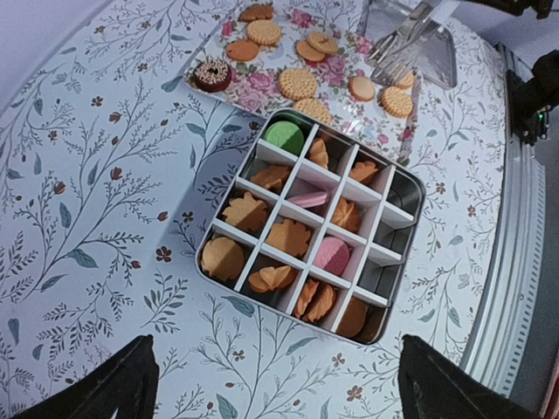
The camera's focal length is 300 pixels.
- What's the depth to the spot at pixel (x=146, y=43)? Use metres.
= 0.344
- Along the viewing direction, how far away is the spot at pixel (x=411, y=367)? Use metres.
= 0.081
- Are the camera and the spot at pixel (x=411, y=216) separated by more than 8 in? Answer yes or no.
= yes
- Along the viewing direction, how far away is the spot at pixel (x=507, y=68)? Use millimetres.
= 496
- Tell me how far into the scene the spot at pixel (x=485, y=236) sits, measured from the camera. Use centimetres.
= 35.2
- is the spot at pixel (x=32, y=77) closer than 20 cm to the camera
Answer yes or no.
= no
